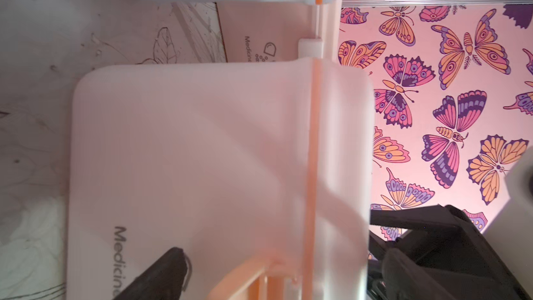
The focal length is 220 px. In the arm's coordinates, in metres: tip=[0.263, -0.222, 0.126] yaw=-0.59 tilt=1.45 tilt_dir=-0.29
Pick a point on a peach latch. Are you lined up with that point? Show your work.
Peach latch: pixel (242, 287)
Going straight down, the gripper lands at: (153, 249)
Error right in the image ≈ -0.022 m (measured in the arm's xy plane; from this camera angle, the point appears right of the landing spot)
Error up in the image ≈ 0.006 m (measured in the arm's xy plane; from this camera angle, the point appears below the landing spot)
Image right, in the arm's axes = (cos(yaw), sin(yaw)) = (cos(-0.59), sin(-0.59)) = (0.831, -0.556)
Image up, in the arm's axes = (-sin(yaw), cos(yaw)) = (0.556, 0.831)
Move = error right * image right + error up * image up = -0.022 * (0.831, -0.556) + 0.006 * (0.556, 0.831) = (-0.015, 0.017) m
Target = tip + move = (0.263, -0.222) + (-0.015, 0.017) = (0.248, -0.205) m
Length of the move = sqrt((-0.015)^2 + 0.017^2) = 0.023 m
Lined up (within 0.02 m)? 0.023 >= 0.02, so no
